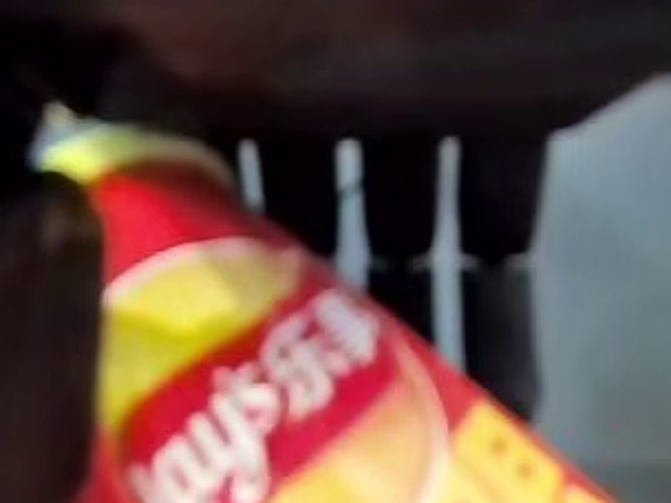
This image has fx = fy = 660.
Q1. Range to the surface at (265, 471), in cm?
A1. 7.8 centimeters

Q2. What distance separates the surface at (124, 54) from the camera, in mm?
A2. 64 millimeters

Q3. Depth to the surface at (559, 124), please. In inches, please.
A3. 3.0 inches

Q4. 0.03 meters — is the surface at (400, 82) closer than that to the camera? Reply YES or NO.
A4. NO

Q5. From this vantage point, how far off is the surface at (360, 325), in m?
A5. 0.083 meters

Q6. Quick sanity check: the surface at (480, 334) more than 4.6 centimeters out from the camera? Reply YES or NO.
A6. YES

